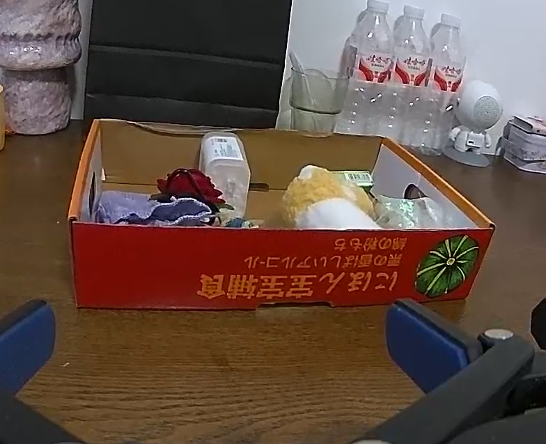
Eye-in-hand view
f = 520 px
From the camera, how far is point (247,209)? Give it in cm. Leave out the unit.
53.2
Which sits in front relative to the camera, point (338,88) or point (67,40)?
point (67,40)
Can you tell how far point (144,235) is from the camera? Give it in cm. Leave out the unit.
32.6
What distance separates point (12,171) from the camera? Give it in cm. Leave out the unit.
53.0
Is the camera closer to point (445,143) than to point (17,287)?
nope
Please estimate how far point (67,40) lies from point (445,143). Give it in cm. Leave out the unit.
59.4
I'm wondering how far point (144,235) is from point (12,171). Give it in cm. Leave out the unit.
29.8
